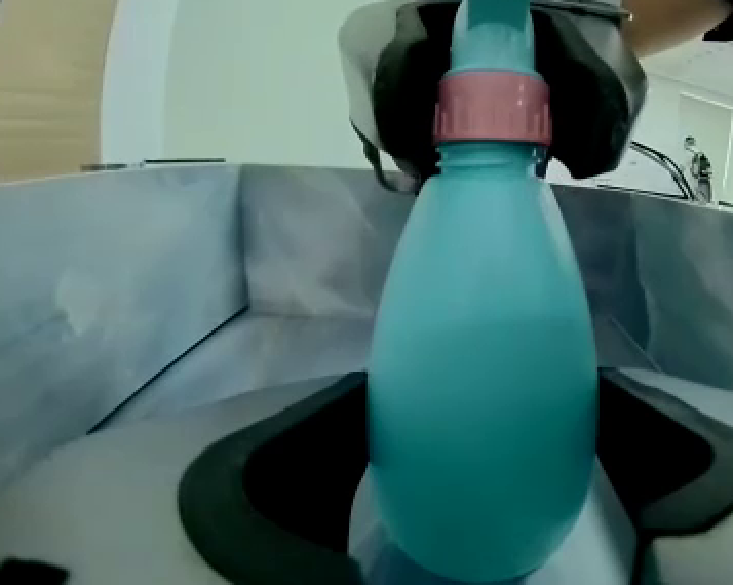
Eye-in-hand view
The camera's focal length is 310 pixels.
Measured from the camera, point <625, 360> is 21.0 cm away.
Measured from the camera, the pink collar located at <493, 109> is 5.4 cm away.
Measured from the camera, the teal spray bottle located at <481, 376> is 6.3 cm away.
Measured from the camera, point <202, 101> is 54.0 cm away.
